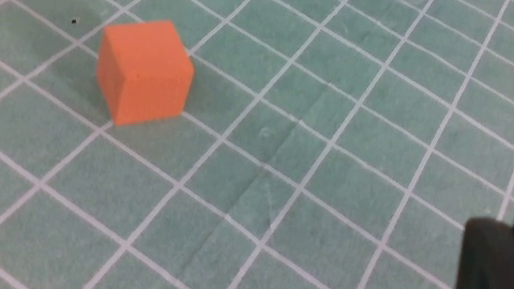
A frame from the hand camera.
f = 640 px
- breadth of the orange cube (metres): 0.052
